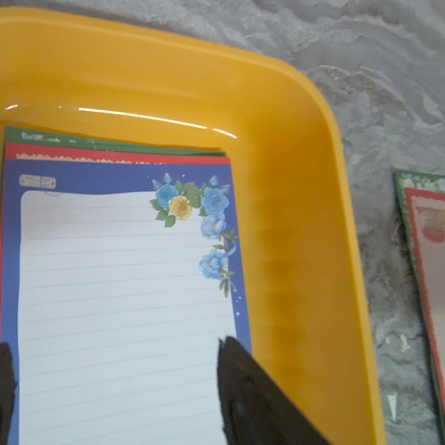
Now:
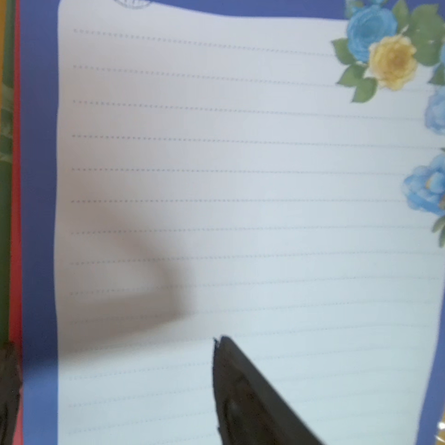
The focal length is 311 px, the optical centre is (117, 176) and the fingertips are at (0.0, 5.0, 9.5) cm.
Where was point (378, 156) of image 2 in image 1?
[183, 252]
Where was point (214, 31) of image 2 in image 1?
[93, 202]
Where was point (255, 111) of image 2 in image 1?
[117, 235]
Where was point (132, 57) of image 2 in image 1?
[55, 217]
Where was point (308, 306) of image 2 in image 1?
[161, 338]
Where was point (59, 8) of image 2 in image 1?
[21, 199]
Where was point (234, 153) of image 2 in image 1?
[109, 256]
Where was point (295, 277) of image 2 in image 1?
[150, 322]
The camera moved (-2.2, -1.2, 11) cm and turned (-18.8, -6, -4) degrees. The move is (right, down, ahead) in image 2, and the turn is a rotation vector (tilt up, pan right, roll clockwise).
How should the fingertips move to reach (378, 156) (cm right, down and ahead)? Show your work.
In image 1: (183, 252)
Lens distortion: small
Corrected for the turn = (183, 252) rotated by (18.8, 6, 4) degrees = (214, 155)
Disparity in x = 214 - 378 = -164 px
Pixels from centre = 214 - 117 = 97 px
Depth = (focal length * move right - pixels from centre * move ahead) / disparity = (311 * (-2.2) - 97 * 11) / (-164) = (-684.2 - 1067) / (-164) = -1751.2 / (-164) = 10.7 cm
Right of the camera = (x - centre x) * depth / focal length = (378 - 117) * 10.7 / 311 = 9.0 cm
Down from the camera = (y - centre y) * depth / focal length = (156 - 176) * 10.7 / 311 = -0.7 cm
From the fingertips = (right, down, depth) - fingertips = (9.0, -0.7, 10.7) - (0.0, 5.0, 9.5) = (9.0, -5.7, 1.2) cm
If I closed now, would that point be between the fingertips? no
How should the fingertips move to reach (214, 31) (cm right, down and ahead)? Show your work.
In image 1: (93, 202)
Lens distortion: small
Corrected for the turn = (93, 202) rotated by (18.8, 6, 4) degrees = (128, 98)
Disparity in x = 128 - 214 = -86 px
Pixels from centre = 128 - 117 = 11 px
Depth = (focal length * move right - pixels from centre * move ahead) / disparity = (311 * (-2.2) - 11 * 11) / (-86) = (-684.2 - 121) / (-86) = -805.2 / (-86) = 9.4 cm
Right of the camera: about 2.9 cm
Down from the camera: about -4.1 cm
From the fingertips = (right, down, depth) - fingertips = (2.9, -4.1, 9.4) - (0.0, 5.0, 9.5) = (2.9, -9.1, -0.1) cm
If I closed now, would that point be between the fingertips? no
